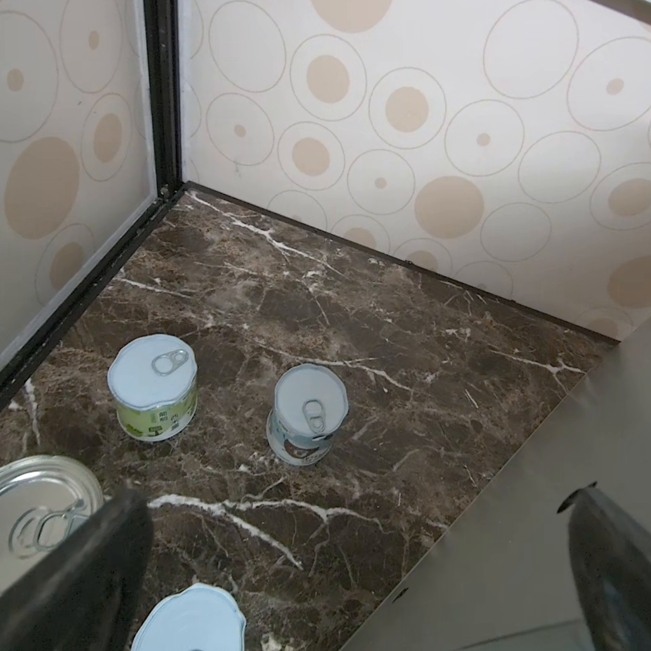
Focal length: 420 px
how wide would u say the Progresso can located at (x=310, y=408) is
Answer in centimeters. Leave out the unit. 7
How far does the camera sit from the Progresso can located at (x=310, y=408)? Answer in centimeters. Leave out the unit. 41
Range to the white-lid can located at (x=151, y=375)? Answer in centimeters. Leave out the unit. 39
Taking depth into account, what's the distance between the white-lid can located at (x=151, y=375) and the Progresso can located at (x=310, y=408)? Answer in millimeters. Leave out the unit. 151
